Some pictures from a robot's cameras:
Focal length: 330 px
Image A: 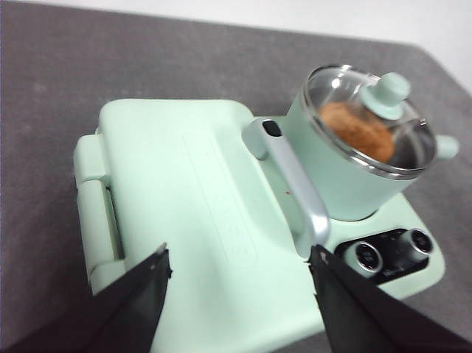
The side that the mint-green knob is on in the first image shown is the right.
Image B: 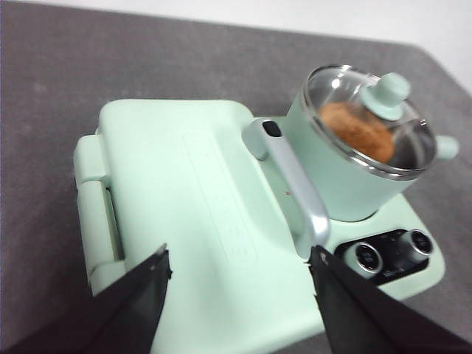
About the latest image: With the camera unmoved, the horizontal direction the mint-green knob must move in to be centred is left.
